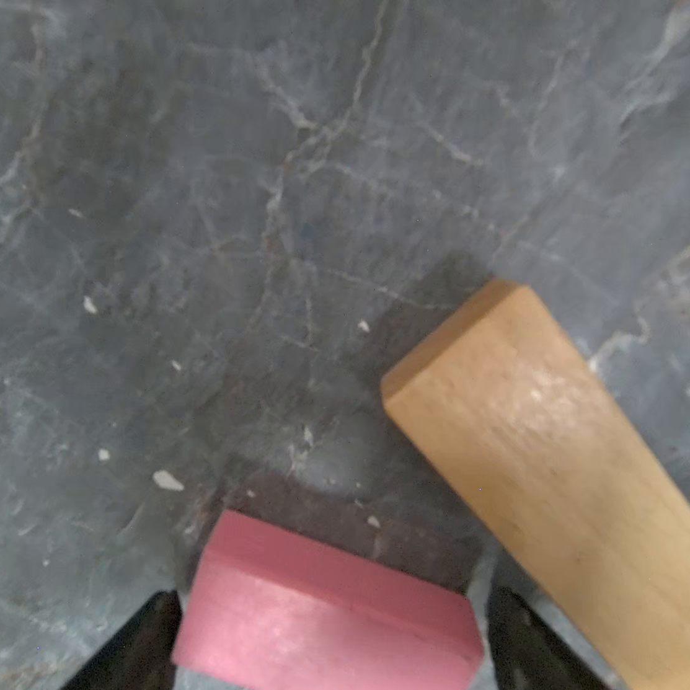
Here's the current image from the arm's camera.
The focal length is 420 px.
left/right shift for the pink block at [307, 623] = left by 0.3 inches
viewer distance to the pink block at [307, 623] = 3.3 inches
